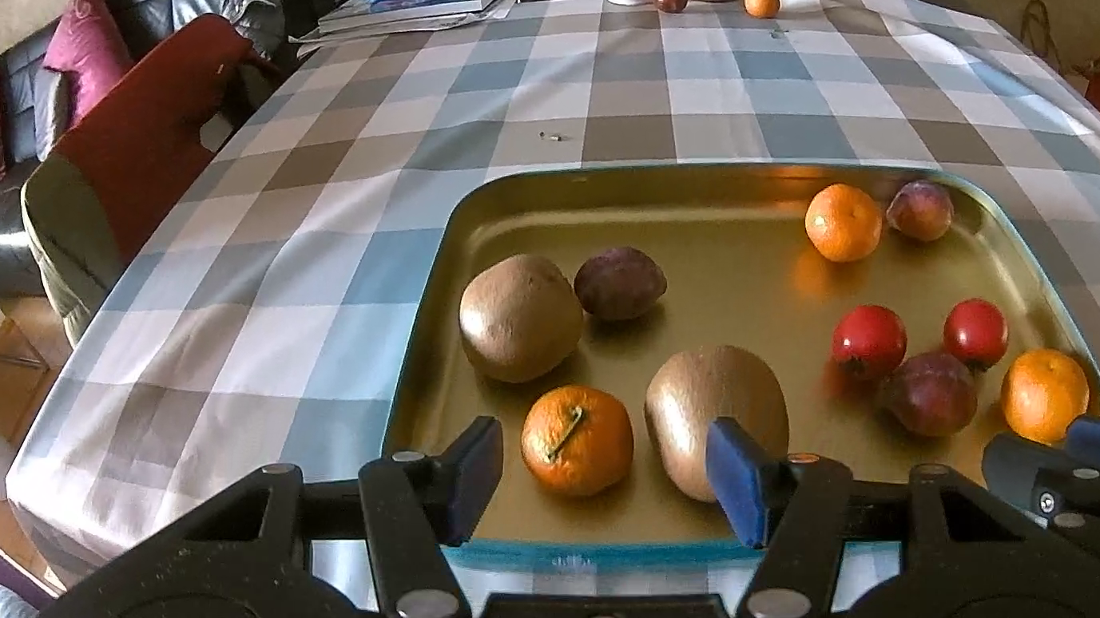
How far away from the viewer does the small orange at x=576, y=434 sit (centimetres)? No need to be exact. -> 21 centimetres
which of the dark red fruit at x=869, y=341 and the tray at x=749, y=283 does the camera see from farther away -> the tray
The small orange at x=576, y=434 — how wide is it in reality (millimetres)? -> 41 millimetres
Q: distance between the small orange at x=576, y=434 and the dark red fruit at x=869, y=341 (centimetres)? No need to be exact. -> 13 centimetres
